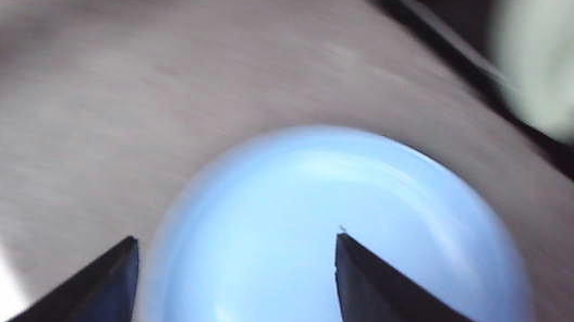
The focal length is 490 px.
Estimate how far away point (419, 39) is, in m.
0.348
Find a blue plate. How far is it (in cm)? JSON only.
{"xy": [241, 320], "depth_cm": 28.6}
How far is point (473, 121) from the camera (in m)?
0.324
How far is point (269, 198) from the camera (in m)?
0.305
